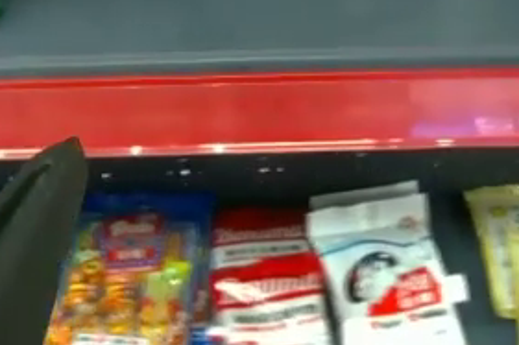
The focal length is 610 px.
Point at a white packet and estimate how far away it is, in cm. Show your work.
Location: (403, 344)
Edge pixels: (335, 309), (443, 278)
Span in the image = √((443 − 335)² + (309 − 278)²) = 112 px
True span ≈ 12.3 cm
Depth = focal length × true span / span in the image = 610 × 12.3 / 112 = 67.0 cm
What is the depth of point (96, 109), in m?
0.291
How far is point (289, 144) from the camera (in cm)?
29.8
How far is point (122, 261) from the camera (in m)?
0.673
